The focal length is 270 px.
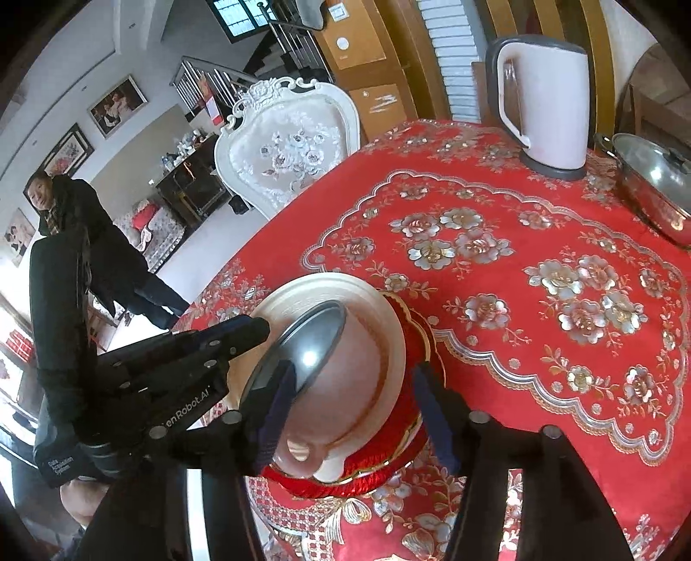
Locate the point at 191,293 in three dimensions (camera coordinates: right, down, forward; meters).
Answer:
(-1.397, -0.031, 2.017)

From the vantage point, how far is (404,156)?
1.635 ft

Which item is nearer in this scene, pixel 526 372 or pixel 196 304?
pixel 526 372

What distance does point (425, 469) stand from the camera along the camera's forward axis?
0.615 feet

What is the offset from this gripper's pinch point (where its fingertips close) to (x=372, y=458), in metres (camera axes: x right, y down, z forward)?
(0.011, 0.062, 0.012)

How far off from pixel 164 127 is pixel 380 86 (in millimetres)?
3583

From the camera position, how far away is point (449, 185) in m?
0.391

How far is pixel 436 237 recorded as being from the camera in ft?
1.095

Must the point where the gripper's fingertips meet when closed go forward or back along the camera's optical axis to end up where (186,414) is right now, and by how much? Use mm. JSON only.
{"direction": "back", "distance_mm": 42}

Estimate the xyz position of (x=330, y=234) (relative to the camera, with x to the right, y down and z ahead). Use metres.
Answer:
(-0.035, -0.100, 0.416)

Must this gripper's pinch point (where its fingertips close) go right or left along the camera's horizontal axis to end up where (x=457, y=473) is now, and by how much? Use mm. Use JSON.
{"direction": "right", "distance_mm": 29}

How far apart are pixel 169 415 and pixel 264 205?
0.875m

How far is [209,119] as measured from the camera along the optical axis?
2316 millimetres

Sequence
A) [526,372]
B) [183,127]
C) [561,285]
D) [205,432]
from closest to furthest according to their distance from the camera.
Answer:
1. [205,432]
2. [526,372]
3. [561,285]
4. [183,127]

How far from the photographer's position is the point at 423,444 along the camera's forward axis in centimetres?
16.3

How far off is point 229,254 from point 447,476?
7.570ft

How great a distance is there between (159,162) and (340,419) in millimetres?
4199

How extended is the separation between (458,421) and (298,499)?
0.220 m

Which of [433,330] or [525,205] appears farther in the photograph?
[525,205]

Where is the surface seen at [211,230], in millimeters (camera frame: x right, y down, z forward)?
(-1578, -752, 2622)

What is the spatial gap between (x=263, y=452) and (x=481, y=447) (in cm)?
6.6

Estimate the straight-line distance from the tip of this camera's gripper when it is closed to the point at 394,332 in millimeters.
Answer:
41

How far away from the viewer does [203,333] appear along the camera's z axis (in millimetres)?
160

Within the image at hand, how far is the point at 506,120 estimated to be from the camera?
30.0cm

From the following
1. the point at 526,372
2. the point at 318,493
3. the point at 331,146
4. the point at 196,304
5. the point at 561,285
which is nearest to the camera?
the point at 318,493

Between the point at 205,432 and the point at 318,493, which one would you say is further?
the point at 318,493

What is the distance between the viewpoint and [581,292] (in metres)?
0.213
